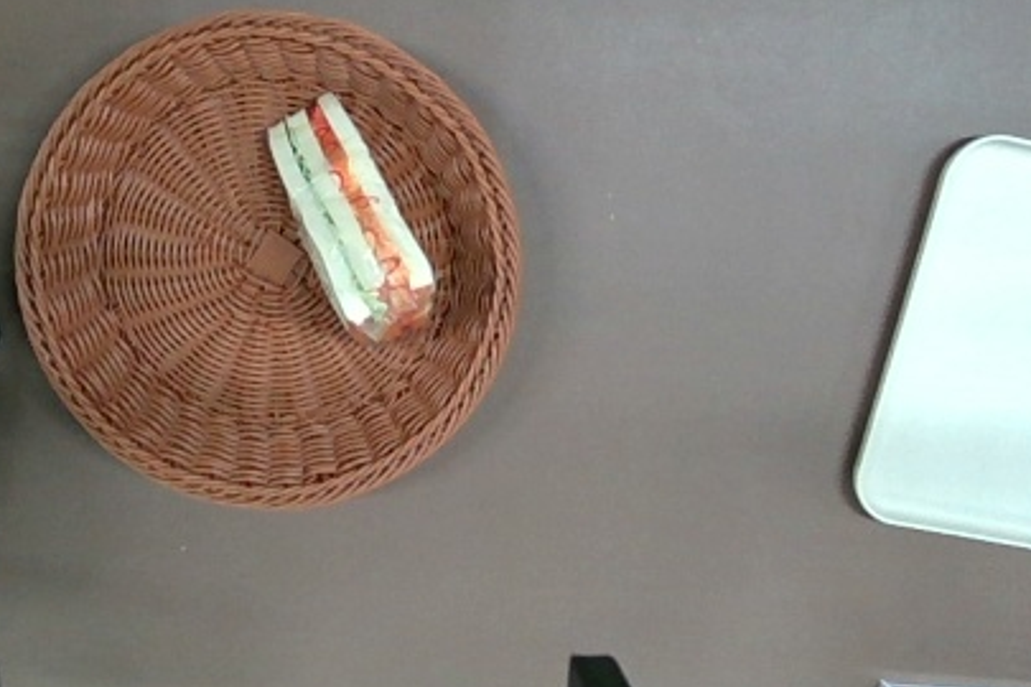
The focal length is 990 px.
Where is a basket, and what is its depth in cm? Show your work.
Position in the image: (148, 296)
Edges: (16, 260), (520, 260)
Size in the image = 520 − 16 = 504 px
Real size ≈ 29.0 cm
Depth = focal length × real size / size in the image = 990 × 29.0 / 504 = 57.0 cm
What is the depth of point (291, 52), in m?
0.56
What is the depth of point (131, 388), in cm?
60.7
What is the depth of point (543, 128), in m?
0.61
